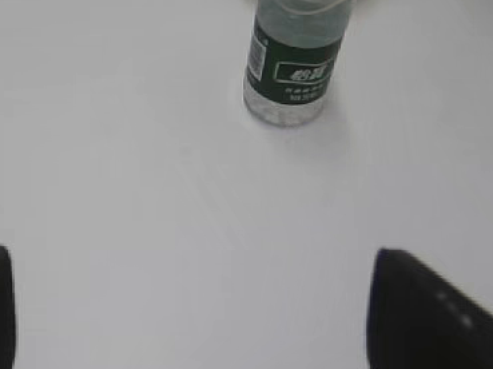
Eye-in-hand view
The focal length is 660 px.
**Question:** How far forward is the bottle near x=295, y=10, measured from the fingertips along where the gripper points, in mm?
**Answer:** 280 mm

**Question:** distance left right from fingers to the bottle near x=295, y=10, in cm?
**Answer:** right: 6.5 cm

